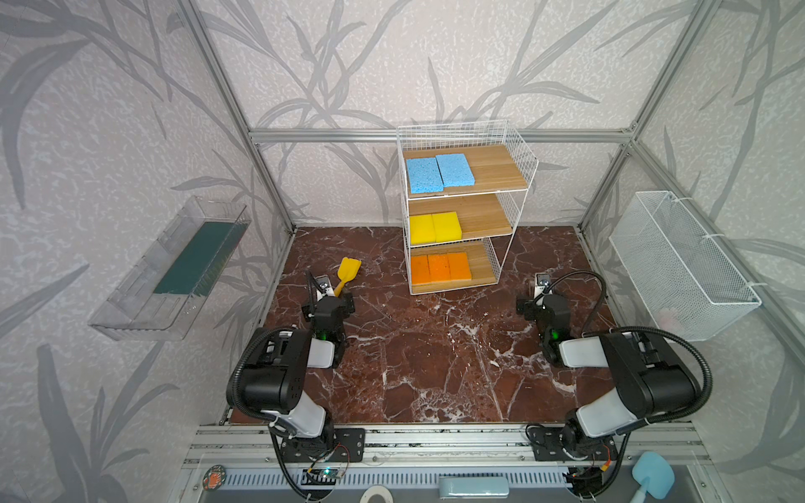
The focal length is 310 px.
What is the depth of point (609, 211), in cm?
113.9
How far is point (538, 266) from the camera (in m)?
1.113
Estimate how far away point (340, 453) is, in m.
0.734
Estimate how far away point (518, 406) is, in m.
0.818
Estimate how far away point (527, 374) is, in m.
0.865
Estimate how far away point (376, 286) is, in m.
1.057
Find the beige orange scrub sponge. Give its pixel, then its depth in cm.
(424, 268), 106.8 cm
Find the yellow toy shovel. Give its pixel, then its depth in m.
(349, 269), 1.092 m
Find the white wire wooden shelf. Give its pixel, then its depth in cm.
(465, 185), 74.2 cm
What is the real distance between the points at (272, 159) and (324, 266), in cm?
40.1
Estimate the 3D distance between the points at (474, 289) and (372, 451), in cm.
55.7
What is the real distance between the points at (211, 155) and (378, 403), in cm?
80.2
